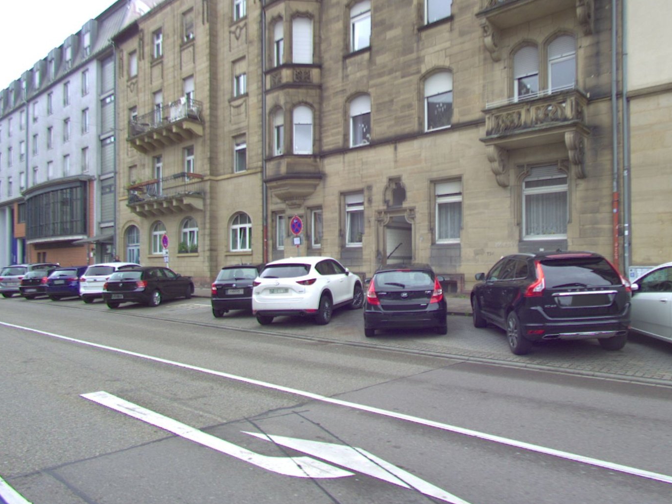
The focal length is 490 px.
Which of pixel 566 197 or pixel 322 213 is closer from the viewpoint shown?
pixel 566 197

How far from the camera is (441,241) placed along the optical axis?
16339 mm

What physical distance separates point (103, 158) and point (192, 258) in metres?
14.7

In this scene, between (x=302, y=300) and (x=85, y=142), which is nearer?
(x=302, y=300)

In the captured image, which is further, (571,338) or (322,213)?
(322,213)

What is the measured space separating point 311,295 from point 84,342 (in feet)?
15.8

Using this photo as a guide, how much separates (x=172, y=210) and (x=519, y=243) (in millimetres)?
18692

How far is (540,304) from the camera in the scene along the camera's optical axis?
730 cm

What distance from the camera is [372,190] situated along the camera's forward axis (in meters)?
18.1

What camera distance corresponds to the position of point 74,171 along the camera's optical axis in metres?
38.6

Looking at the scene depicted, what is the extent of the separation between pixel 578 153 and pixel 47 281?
21641mm

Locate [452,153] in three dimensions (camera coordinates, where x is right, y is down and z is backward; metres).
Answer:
(3.81, -3.12, -15.76)

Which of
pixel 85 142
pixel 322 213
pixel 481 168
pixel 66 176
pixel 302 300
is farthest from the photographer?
pixel 66 176

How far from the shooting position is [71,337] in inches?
451

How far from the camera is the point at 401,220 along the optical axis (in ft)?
62.1

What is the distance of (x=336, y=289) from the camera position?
42.9 ft

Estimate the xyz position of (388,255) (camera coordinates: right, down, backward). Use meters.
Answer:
(1.97, 0.14, -18.27)

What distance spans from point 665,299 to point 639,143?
6.33 m

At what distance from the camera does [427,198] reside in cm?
1646

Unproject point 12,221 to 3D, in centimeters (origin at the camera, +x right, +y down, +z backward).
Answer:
(-3320, -305, -5375)

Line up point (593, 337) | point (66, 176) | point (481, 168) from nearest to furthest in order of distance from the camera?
point (593, 337) → point (481, 168) → point (66, 176)

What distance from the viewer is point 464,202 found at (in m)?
15.4

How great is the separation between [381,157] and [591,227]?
778 cm
